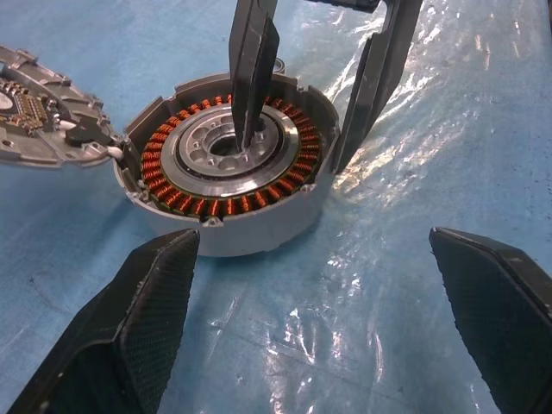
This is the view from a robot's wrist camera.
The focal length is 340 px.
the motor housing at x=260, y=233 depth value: 11.5 cm.
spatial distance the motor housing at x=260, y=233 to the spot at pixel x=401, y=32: 8.6 cm.
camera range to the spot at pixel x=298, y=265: 14.3 cm.
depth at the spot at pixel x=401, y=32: 11.8 cm.
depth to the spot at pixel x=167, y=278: 7.6 cm.
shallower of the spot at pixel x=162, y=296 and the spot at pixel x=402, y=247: The spot at pixel x=162, y=296.
